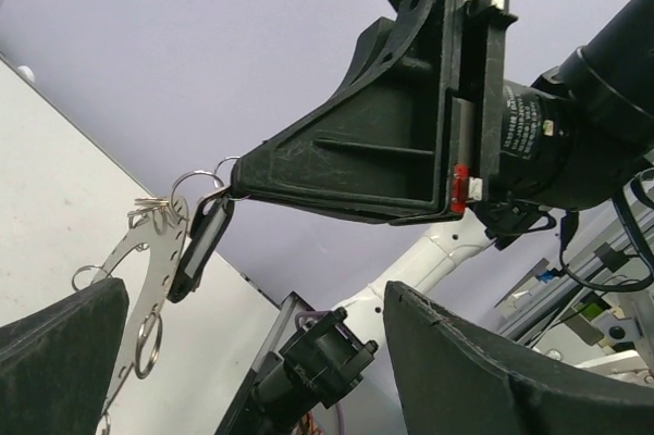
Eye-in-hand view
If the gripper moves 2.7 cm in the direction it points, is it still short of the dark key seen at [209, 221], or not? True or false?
True.

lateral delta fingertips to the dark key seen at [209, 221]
Around 1.8 cm left.

